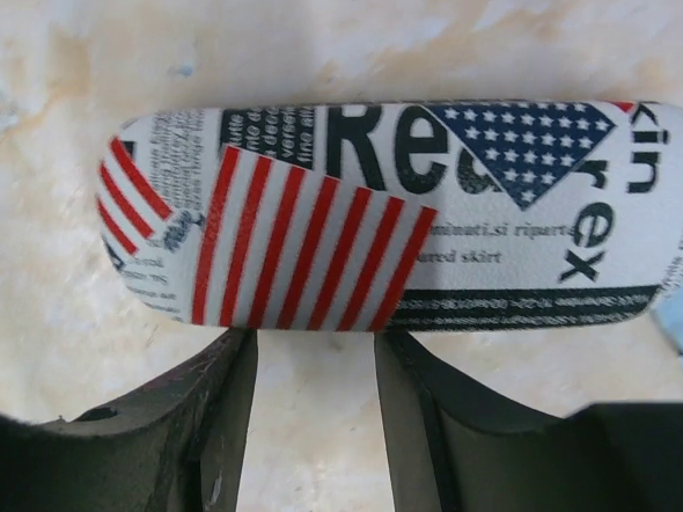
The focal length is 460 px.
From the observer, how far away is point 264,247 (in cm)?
10.8

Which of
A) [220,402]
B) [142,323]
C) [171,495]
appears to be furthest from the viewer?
[142,323]

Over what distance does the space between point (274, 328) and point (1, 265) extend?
10.5 centimetres

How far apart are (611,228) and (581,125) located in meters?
0.03

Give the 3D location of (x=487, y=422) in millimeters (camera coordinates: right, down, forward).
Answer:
(22, 25, 67)

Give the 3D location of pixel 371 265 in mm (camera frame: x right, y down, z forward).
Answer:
(7, 2, 109)

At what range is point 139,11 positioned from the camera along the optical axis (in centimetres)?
12.9

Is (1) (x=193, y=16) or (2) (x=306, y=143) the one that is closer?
(2) (x=306, y=143)

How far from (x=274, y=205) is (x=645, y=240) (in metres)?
0.09

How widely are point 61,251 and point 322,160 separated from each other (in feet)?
0.34

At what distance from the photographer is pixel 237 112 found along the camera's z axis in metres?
0.10

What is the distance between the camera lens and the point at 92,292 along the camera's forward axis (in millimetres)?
152

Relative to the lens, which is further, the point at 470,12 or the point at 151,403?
the point at 470,12

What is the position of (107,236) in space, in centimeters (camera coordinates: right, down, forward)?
(-6.0, -0.5, 11.3)

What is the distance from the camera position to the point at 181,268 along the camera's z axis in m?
0.11

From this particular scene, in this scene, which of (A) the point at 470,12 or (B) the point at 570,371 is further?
(B) the point at 570,371

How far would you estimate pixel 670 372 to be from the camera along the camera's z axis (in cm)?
15.9

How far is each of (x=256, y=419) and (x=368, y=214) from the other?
10.0cm

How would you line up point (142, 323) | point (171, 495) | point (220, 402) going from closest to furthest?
point (171, 495) < point (220, 402) < point (142, 323)

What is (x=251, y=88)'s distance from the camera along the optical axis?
135 mm

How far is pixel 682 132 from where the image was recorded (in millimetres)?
109

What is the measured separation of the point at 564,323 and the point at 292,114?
0.277ft

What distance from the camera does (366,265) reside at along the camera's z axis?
109 millimetres
